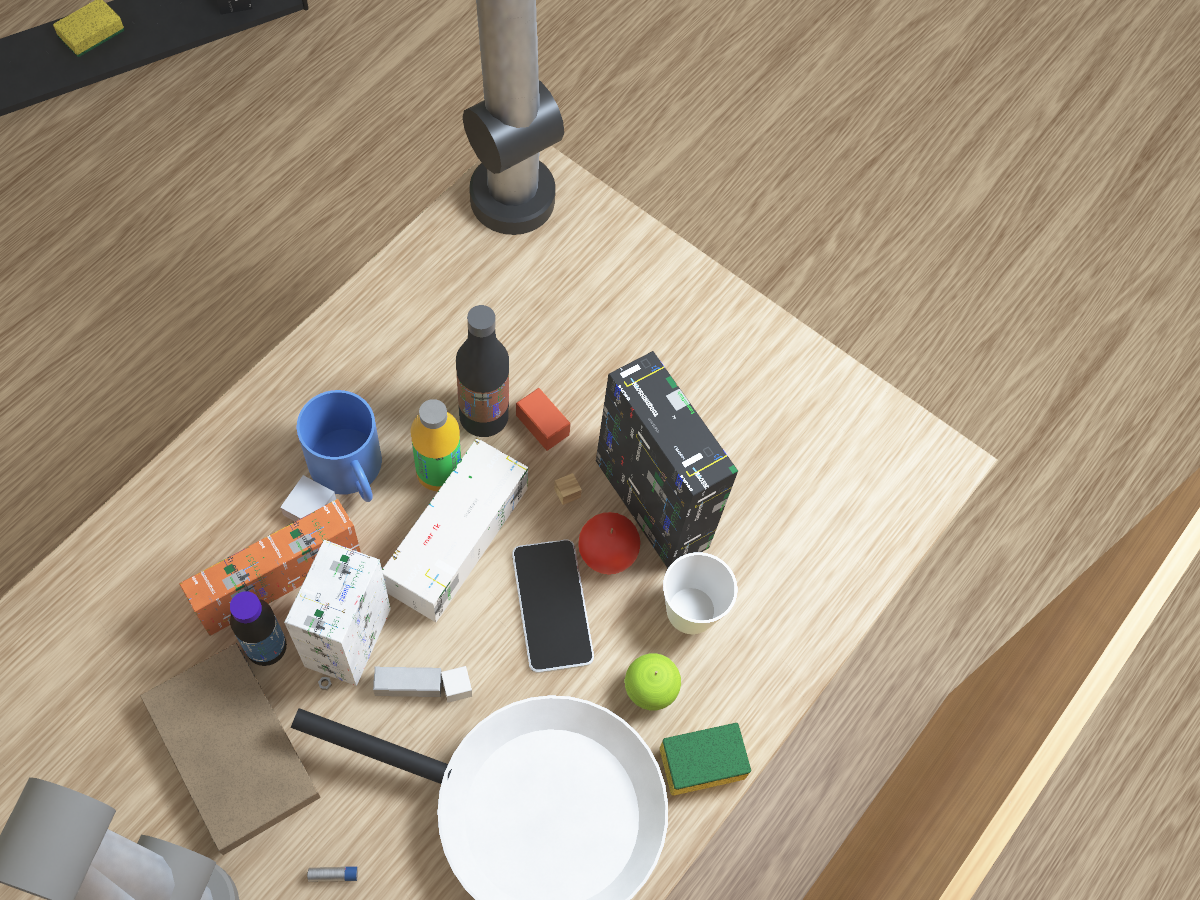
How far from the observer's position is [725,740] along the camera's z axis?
1467mm

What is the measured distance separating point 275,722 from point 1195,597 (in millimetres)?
1675

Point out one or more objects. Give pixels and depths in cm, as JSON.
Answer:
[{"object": "box", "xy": [267, 565], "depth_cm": 147.0}]

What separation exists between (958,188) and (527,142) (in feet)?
4.530

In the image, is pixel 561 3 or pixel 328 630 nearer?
pixel 328 630

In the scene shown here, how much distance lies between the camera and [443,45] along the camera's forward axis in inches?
110.65

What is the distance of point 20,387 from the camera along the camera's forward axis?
95.17 inches

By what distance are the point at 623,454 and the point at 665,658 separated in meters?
0.231

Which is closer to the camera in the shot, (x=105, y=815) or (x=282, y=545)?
(x=105, y=815)

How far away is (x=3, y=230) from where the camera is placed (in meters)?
2.553

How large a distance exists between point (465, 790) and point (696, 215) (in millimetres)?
1504

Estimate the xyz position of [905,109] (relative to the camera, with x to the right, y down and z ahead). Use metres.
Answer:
(0.631, -0.703, 2.817)

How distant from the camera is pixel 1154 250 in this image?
8.873 ft

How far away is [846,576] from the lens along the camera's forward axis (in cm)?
159.9

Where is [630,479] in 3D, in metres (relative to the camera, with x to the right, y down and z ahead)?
(0.035, 0.034, 1.552)

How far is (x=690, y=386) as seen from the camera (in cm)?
169.5

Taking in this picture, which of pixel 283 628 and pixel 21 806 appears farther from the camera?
pixel 283 628

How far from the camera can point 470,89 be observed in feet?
9.076
